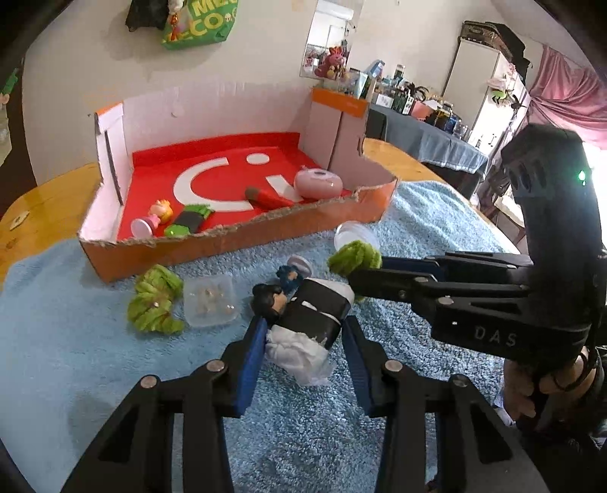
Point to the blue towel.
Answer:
[76,360]

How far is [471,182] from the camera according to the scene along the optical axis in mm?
1359

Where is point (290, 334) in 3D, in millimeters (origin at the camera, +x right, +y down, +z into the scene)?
(-7, 35, 110)

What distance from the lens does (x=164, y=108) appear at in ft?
0.695

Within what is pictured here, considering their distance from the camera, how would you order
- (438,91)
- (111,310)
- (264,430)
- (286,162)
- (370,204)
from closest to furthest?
(264,430) < (111,310) < (370,204) < (286,162) < (438,91)

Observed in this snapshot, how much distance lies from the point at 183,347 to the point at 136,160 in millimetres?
271

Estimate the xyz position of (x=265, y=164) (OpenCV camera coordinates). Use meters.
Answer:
(-0.052, -0.135, 0.295)

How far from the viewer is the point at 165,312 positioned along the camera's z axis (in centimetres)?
11.9

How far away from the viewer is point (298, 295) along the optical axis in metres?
0.132

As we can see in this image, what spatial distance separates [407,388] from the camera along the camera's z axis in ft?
0.205

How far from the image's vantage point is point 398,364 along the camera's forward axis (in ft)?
0.247

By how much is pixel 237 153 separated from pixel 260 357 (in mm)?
298

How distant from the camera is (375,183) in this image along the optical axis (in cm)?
23.9

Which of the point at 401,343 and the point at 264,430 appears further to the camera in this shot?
the point at 401,343

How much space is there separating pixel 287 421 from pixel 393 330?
98mm

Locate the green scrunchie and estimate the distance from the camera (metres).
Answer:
[354, 259], 0.150 metres

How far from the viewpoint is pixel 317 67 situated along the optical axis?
3.381 ft

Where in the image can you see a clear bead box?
(210, 299)

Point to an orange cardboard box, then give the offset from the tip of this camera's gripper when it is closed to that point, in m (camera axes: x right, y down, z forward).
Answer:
(236, 239), offset (-0.048, -0.052, 0.032)

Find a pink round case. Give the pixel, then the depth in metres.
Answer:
[318,183], 0.225 metres

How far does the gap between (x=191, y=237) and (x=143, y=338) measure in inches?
2.93

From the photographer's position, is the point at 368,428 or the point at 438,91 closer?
the point at 368,428
